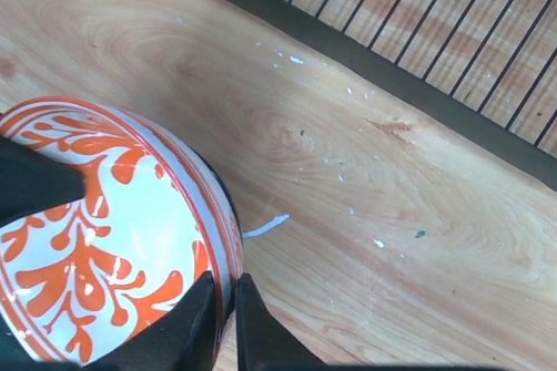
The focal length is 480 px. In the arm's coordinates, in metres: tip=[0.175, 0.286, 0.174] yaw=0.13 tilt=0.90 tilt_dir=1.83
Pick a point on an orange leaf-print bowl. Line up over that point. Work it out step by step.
Orange leaf-print bowl: pixel (94, 264)
Going straight down, the gripper lands at: (226, 282)
Offset right in the picture ≈ -0.062 m
Offset up in the picture ≈ 0.002 m
Picture right, in the arm's axes = (cos(yaw), sin(yaw)) = (cos(0.13), sin(0.13)) = (0.992, 0.130)
Picture up, in the arm's axes = (-sin(yaw), cos(yaw)) = (-0.130, 0.992)
Move = offset right × picture right + offset up × picture up = -0.062 × (0.992, 0.130) + 0.002 × (-0.130, 0.992) = (-0.062, -0.006) m
New position = tip + move = (0.175, 0.286) + (-0.062, -0.006) = (0.113, 0.280) m
Distance to move = √((-0.062)² + (-0.006)²) = 0.062 m
Lined up before moving (within 0.02 m)? 0.062 ≥ 0.02, so no
